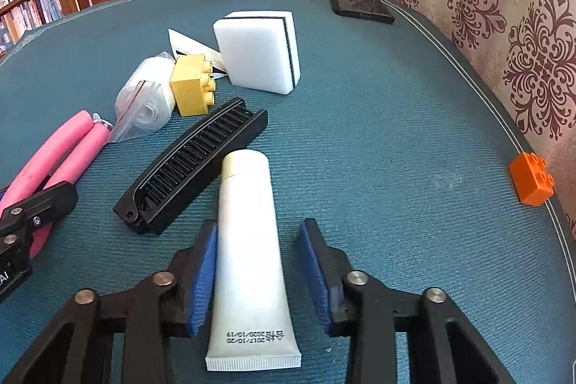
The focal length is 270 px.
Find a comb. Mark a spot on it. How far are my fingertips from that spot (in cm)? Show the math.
Where the fingertips would meet: pixel (259, 232), depth ≈ 12.9 cm
Comb: pixel (191, 167), depth ≈ 13.9 cm
Forward = object depth − fingertip depth = 13.9 − 12.9 = 1.0 cm
Right of the fingertips ≈ -3.5 cm
Down from the fingertips ≈ -3.1 cm
Distance = √(forward² + right² + down²) = √(1.0² + (-3.5)² + (-3.1)²) = 4.8 cm
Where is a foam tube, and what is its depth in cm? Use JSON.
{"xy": [55, 158], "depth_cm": 13.3}
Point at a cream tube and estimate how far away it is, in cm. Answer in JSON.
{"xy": [248, 255], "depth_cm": 10.1}
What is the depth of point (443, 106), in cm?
17.9
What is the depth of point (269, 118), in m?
0.174
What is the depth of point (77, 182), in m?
0.148
